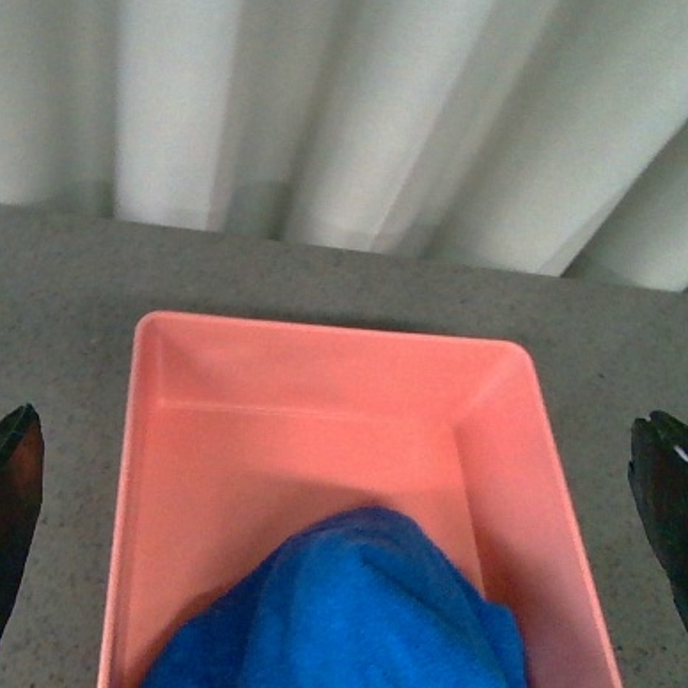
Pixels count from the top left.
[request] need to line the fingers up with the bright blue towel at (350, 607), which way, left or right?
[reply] right
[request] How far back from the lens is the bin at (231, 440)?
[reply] roughly 48.1 cm
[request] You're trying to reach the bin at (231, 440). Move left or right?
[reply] left
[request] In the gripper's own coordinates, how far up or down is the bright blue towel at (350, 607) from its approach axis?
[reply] down by 23.6 cm
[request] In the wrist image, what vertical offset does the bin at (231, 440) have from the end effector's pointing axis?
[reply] down by 27.1 cm
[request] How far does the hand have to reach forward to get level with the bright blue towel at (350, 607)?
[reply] roughly 13.4 cm
